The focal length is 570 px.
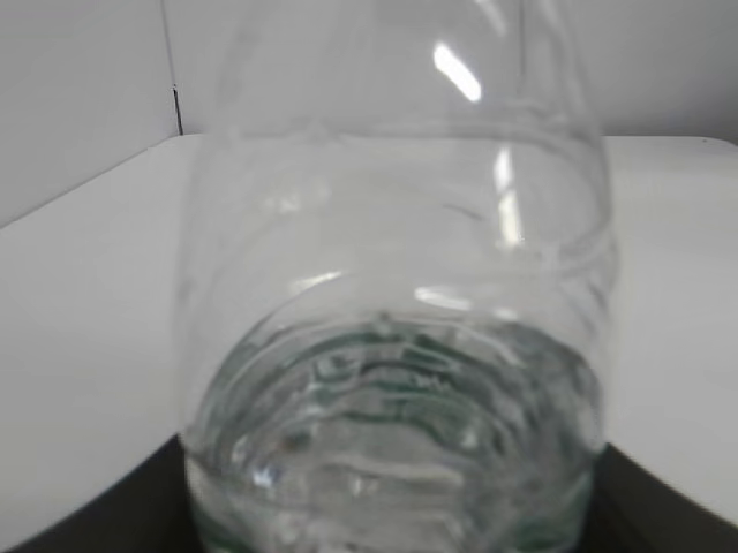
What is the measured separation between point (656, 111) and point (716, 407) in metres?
0.509

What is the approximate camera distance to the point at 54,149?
1.555 feet

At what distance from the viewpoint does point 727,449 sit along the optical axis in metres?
0.203

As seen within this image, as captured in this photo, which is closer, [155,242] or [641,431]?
[641,431]

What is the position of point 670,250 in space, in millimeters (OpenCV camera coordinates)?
(192, -5, 364)

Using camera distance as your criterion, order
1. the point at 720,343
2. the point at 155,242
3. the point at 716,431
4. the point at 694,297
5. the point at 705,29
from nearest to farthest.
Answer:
the point at 716,431, the point at 720,343, the point at 694,297, the point at 155,242, the point at 705,29

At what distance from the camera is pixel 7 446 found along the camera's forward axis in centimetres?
20.6

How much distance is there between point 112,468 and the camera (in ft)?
0.641

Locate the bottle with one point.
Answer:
[398,346]

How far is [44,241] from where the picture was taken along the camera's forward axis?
15.19 inches

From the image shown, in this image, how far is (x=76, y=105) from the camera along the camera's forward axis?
502 millimetres

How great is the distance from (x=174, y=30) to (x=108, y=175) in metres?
0.236

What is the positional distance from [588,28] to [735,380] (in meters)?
0.491

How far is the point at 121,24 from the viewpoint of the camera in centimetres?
57.4

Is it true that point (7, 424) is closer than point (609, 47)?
Yes

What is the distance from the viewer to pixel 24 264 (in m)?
0.351

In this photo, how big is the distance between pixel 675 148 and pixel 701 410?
45.2 centimetres

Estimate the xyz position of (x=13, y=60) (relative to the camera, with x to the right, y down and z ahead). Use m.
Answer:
(-0.264, -0.147, 0.425)
